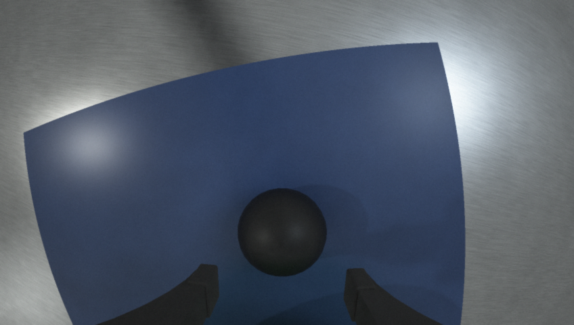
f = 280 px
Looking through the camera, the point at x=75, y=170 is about 14.2 centimetres away.
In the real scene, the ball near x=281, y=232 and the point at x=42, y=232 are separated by 17.7 centimetres, point to point.
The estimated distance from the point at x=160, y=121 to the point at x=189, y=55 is 4.0 centimetres.
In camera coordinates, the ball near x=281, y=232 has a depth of 10.4 centimetres.
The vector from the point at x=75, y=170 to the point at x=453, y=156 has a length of 22.7 centimetres.
